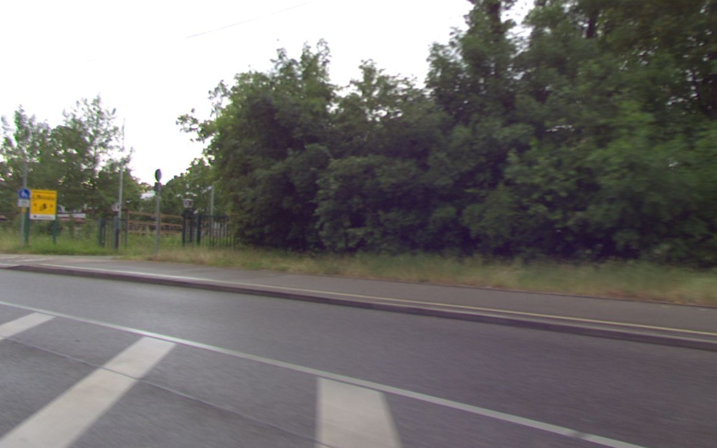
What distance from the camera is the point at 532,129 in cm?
1402

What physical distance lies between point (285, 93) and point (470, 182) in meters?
6.14

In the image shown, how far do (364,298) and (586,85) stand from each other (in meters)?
7.16

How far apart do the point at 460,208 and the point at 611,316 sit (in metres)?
7.43

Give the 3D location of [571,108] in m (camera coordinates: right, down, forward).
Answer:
(4.83, -2.55, 13.71)

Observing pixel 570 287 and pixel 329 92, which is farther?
pixel 329 92

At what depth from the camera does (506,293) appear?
36.6 ft

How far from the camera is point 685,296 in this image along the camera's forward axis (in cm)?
938

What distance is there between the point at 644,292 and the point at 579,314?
2435mm

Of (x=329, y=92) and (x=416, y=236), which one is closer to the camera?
(x=416, y=236)

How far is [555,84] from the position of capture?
14471mm

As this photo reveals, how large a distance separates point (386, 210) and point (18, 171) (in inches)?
1105

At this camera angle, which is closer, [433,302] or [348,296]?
[433,302]

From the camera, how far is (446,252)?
602 inches

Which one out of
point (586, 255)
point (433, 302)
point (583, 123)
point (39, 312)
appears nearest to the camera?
point (433, 302)

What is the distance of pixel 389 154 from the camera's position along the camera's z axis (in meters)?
17.2

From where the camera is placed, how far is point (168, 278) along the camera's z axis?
48.2ft

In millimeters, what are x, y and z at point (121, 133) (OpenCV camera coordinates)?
(-12734, -4793, 34742)

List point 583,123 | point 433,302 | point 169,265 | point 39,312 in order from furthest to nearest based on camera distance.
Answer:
1. point 169,265
2. point 583,123
3. point 39,312
4. point 433,302

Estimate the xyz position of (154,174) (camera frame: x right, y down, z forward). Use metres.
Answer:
(-6.45, -1.54, 20.33)

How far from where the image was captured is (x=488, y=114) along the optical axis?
15.7 metres

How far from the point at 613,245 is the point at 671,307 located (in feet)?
15.3

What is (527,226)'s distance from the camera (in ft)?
47.6
